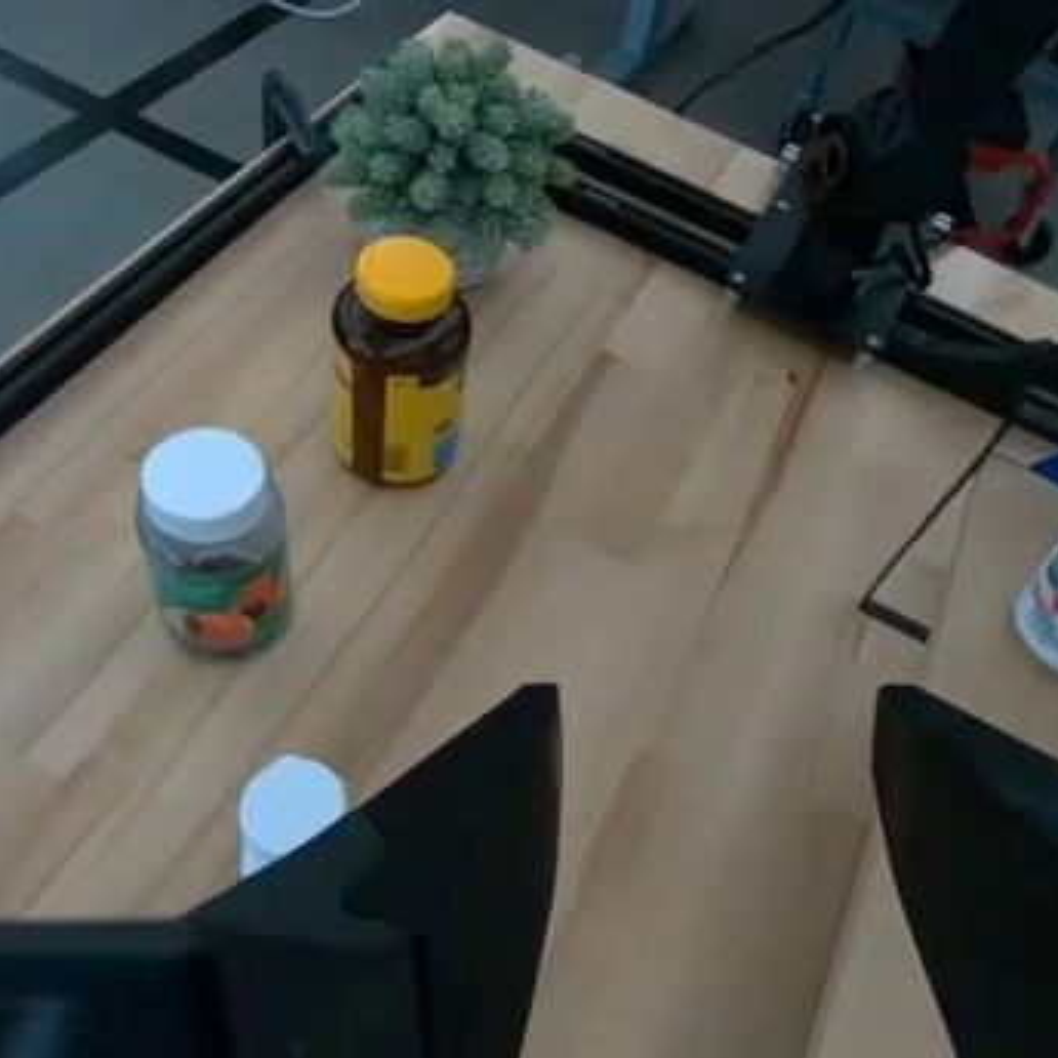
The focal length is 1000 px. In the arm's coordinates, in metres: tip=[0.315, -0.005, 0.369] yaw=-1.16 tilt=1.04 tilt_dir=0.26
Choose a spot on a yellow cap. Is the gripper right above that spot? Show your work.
Yellow cap: pixel (401, 262)
Spot straight below the gripper: below the picture
Offset right in the picture ≈ -0.075 m
Offset up in the picture ≈ 0.370 m
Picture right, in the arm's axes = (cos(yaw), sin(yaw)) = (cos(-1.16), sin(-1.16)) = (0.399, -0.917)
Picture up, in the arm's axes = (-sin(yaw), cos(yaw)) = (0.917, 0.399)
Move = offset right × picture right + offset up × picture up = -0.075 × (0.399, -0.917) + 0.370 × (0.917, 0.399) = (0.309, 0.216) m
Goal = tip + move = (0.315, -0.005) + (0.309, 0.216) = (0.624, 0.211) m
Length of the move = √(0.309² + 0.216²) = 0.377 m
Lined up (within 0.02 m)? 0.377 ≥ 0.02, so no
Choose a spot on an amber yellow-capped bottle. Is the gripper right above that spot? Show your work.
Amber yellow-capped bottle: pixel (401, 324)
Spot straight below the gripper: below the picture
Offset right in the picture ≈ -0.069 m
Offset up in the picture ≈ 0.347 m
Picture right, in the arm's axes = (cos(yaw), sin(yaw)) = (cos(-1.16), sin(-1.16)) = (0.399, -0.917)
Picture up, in the arm's axes = (-sin(yaw), cos(yaw)) = (0.917, 0.399)
Move = offset right × picture right + offset up × picture up = -0.069 × (0.399, -0.917) + 0.347 × (0.917, 0.399) = (0.291, 0.202) m
Goal = tip + move = (0.315, -0.005) + (0.291, 0.202) = (0.606, 0.197) m
Length of the move = √(0.291² + 0.202²) = 0.354 m
Lined up (within 0.02 m)? 0.354 ≥ 0.02, so no
